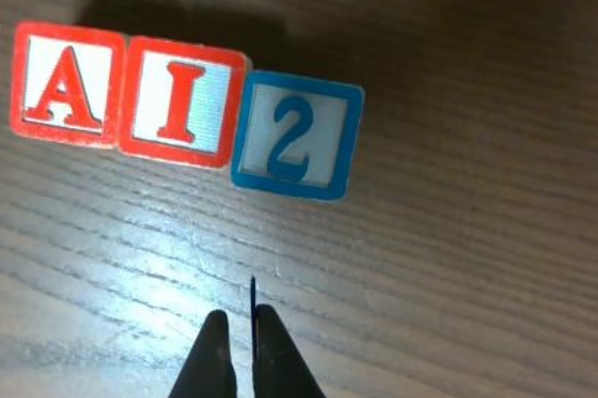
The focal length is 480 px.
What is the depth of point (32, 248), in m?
0.165
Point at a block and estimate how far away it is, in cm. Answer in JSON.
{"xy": [301, 111], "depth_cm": 11.8}
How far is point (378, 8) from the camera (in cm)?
13.9
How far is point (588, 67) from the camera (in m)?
0.136
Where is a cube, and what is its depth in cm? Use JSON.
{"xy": [184, 77], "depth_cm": 11.9}
